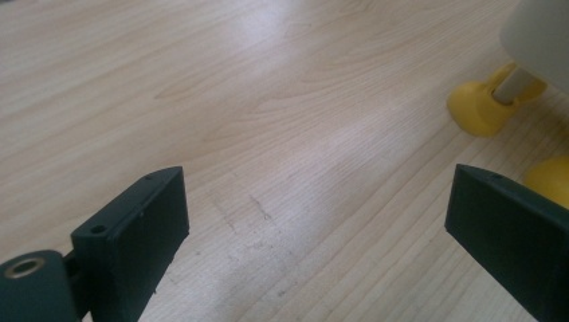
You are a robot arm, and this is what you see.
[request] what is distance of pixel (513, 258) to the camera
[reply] 7.3 centimeters
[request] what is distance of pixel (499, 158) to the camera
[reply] 21.3 centimeters
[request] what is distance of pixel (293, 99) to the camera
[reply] 22.9 centimeters
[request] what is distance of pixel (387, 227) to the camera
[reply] 18.3 centimeters
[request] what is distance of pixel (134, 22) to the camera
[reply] 26.1 centimeters
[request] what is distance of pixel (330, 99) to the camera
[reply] 23.1 centimeters
